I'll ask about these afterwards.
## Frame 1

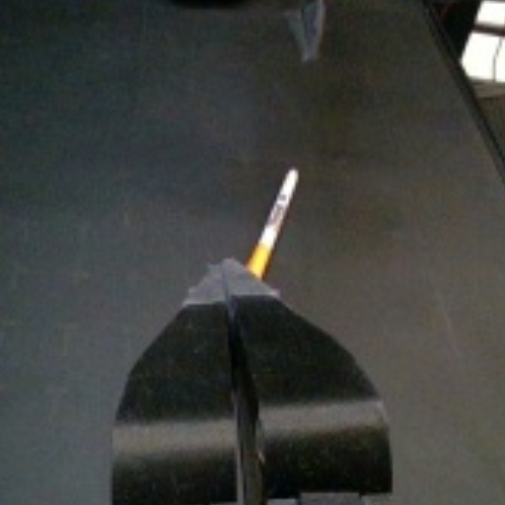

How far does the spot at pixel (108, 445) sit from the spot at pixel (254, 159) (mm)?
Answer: 256 mm
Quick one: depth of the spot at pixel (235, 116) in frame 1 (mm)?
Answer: 518 mm
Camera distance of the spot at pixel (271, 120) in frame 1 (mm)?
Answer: 523 mm
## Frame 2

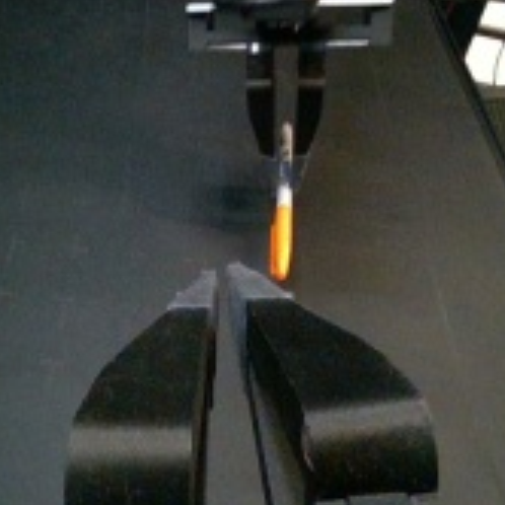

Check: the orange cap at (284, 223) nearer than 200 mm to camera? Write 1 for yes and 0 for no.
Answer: 0
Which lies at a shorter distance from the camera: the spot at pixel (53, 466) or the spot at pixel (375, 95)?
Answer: The spot at pixel (53, 466)
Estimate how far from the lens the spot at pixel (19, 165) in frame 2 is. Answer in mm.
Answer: 419 mm
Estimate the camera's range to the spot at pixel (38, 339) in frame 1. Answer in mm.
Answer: 357 mm
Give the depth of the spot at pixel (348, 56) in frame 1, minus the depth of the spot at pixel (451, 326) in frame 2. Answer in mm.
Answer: 191 mm
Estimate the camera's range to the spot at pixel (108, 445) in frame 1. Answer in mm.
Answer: 326 mm
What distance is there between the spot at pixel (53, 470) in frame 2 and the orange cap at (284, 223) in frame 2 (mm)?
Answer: 209 mm
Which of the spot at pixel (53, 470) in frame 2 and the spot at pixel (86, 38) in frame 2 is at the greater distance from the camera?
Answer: The spot at pixel (86, 38) in frame 2
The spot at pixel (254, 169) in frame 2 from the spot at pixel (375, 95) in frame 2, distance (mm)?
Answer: 182 mm
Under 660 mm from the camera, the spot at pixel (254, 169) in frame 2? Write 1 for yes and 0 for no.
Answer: 1
